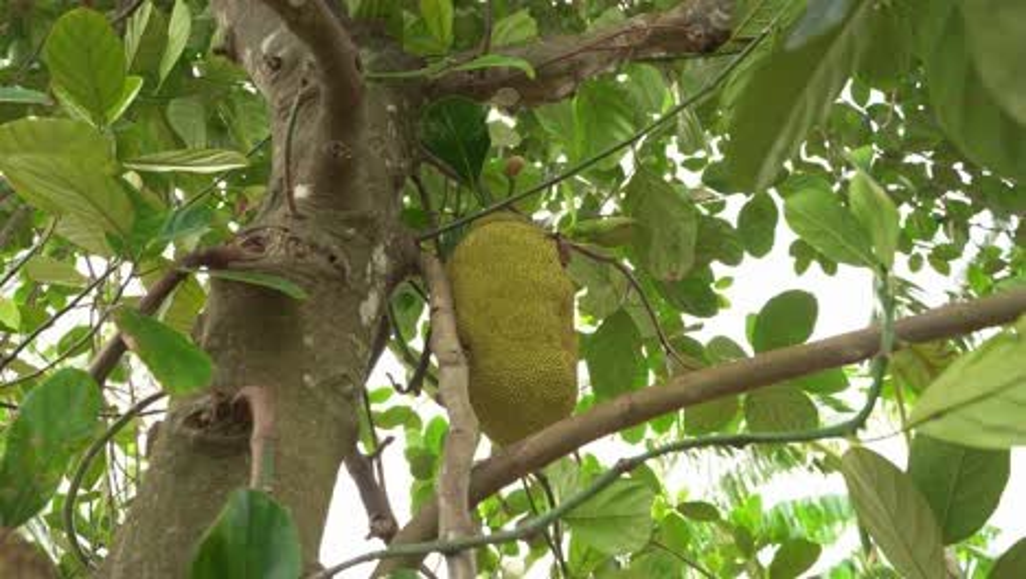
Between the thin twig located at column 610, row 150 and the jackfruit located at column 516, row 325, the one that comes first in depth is the thin twig.
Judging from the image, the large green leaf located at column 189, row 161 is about 17 centimeters long.
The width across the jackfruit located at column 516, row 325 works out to 19 centimeters.
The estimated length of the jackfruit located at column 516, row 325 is 37 centimeters.
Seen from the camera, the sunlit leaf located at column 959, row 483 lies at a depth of 167 centimeters.
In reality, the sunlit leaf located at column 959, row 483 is 10 centimeters wide.
